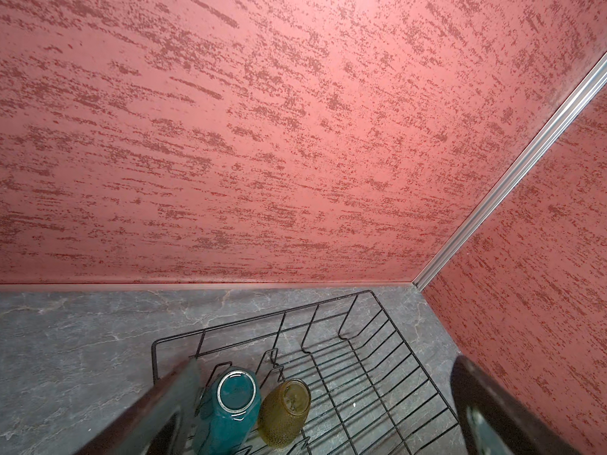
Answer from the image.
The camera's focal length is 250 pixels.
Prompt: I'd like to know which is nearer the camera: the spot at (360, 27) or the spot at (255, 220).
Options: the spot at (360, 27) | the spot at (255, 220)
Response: the spot at (360, 27)

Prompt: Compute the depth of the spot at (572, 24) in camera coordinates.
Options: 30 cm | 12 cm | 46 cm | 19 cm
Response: 46 cm

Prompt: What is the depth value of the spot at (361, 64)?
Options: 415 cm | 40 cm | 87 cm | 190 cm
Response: 40 cm

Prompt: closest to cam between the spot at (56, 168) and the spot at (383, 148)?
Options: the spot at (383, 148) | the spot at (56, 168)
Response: the spot at (56, 168)

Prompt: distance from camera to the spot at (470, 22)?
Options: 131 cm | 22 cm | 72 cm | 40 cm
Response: 40 cm

